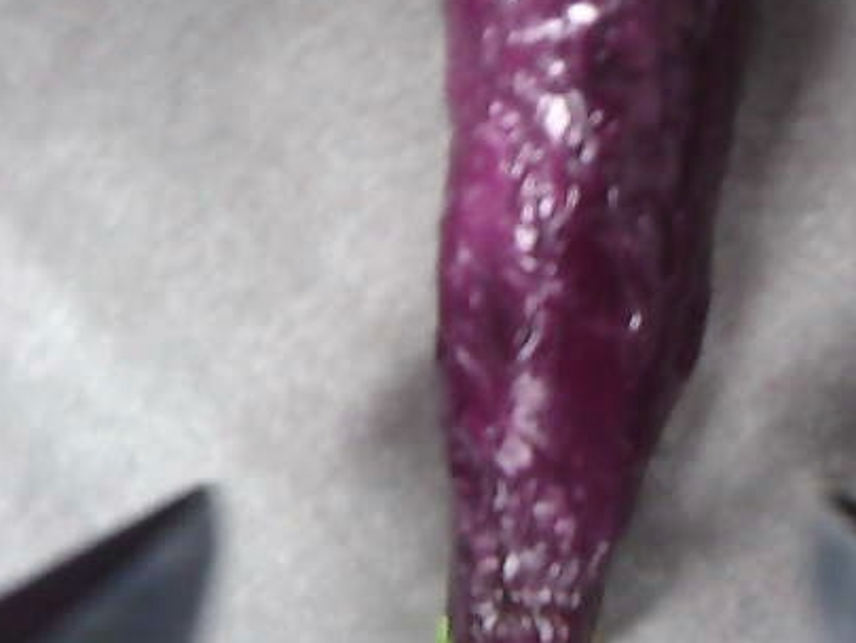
Operator: how far away is the eggplant at pixel (x=578, y=242) from the camera in this shot
Report lengths in inches.
Robot: 4.1 in
Operator: Calculate the end-effector-frame translation, excluding approach, that aligns the gripper with the eggplant at pixel (x=578, y=242). Report lengths in inches.
Robot: 0.2 in to the right and 1.7 in up
